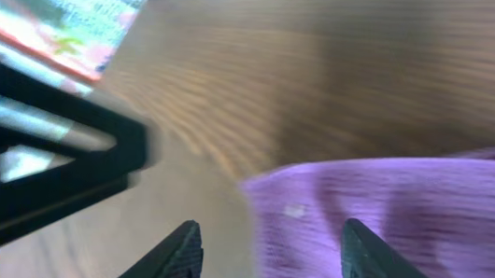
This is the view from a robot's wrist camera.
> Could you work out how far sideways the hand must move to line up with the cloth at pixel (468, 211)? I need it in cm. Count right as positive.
8.3
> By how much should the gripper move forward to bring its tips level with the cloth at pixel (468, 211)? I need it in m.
0.028
